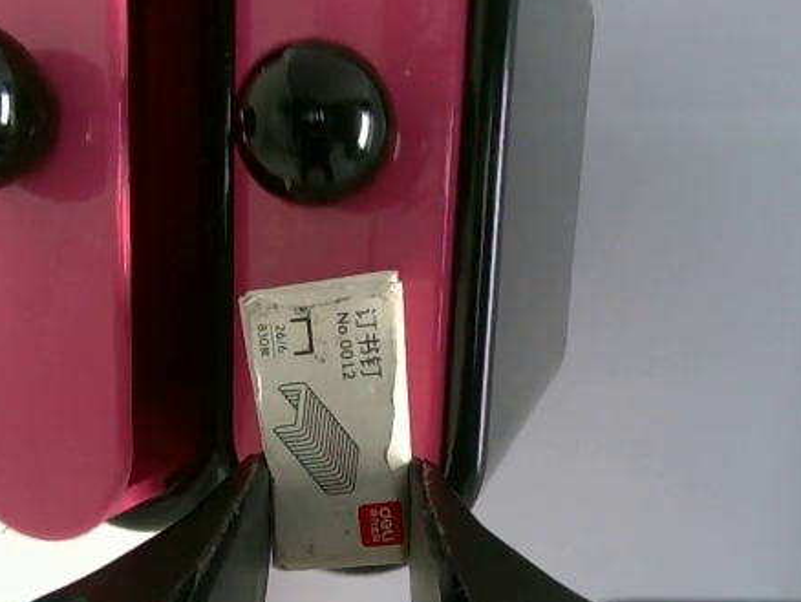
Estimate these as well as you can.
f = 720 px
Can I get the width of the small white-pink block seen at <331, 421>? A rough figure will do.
about 3 centimetres
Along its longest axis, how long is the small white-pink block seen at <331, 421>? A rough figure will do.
about 5 centimetres
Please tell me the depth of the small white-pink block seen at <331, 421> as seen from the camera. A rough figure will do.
about 14 centimetres
